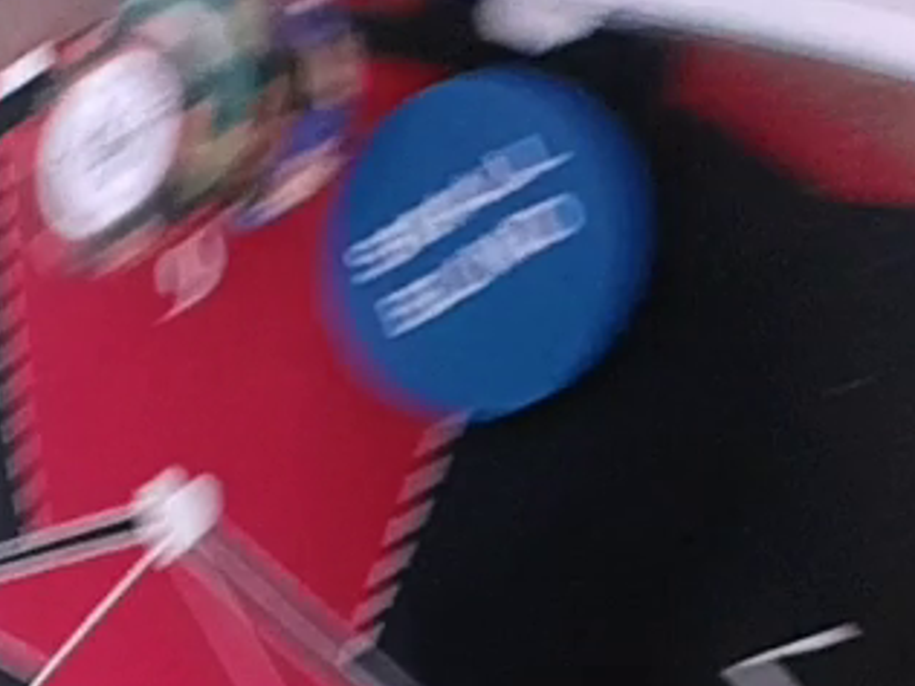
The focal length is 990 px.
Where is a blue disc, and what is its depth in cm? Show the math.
Pixel: (490, 247)
Opposite edges: (447, 410), (539, 75)
Size in the image = sqrt((539 - 447)^2 + (410 - 75)^2) = 347 px
Physical size ≈ 4.7 cm
Depth = focal length * physical size / size in the image = 990 * 4.7 / 347 = 13.4 cm
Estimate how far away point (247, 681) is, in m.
0.161
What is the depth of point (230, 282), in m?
0.152
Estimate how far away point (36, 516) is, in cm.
18.1
